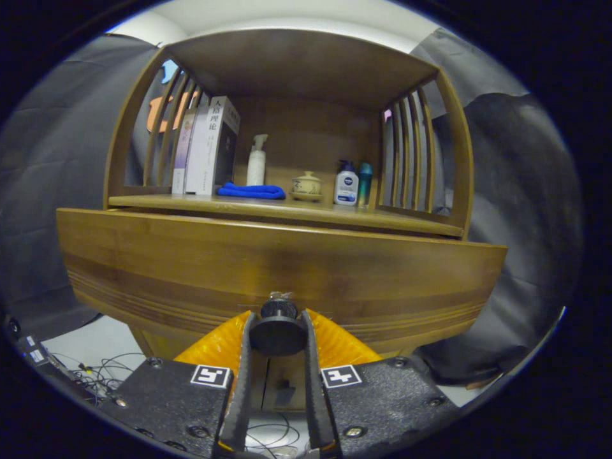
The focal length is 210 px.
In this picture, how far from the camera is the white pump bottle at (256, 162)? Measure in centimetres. 49.8cm
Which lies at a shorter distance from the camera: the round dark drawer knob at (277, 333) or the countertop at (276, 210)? the round dark drawer knob
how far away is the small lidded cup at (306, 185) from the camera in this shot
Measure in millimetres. 497mm
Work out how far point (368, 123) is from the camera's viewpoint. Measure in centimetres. 55.4cm
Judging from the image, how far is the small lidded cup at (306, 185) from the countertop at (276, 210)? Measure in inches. 11.7in
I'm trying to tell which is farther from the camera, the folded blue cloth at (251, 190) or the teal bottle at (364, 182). the teal bottle
